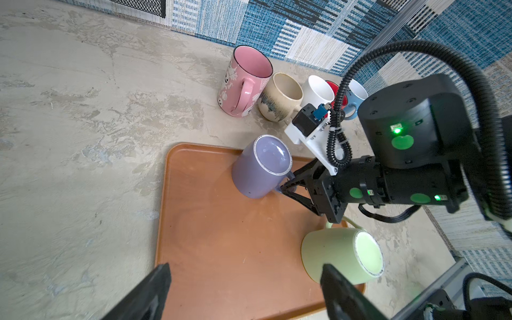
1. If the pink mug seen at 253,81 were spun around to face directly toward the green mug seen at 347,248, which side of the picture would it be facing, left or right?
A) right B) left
A)
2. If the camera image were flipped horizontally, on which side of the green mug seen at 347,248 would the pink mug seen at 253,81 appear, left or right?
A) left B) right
B)
